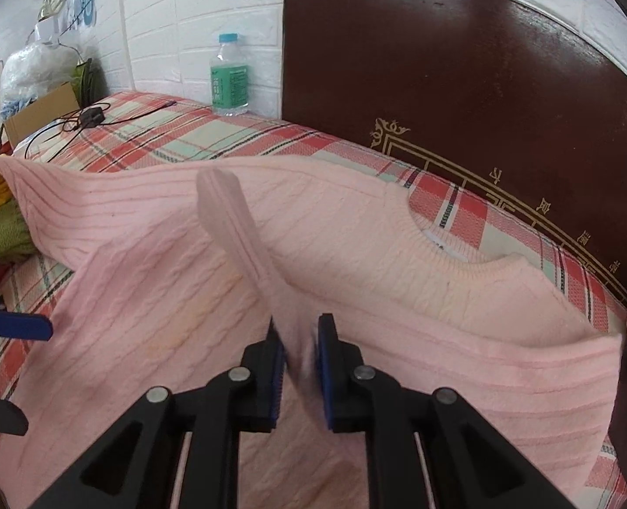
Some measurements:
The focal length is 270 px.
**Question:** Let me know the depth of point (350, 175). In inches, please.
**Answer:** 9.2 inches

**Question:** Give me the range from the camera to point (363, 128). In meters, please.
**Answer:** 0.322 meters

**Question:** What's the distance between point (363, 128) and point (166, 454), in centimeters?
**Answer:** 36.5 centimeters

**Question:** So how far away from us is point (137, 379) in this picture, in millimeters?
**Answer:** 122 millimeters

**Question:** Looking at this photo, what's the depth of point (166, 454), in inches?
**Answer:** 1.9 inches

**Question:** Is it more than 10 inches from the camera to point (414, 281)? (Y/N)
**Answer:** N

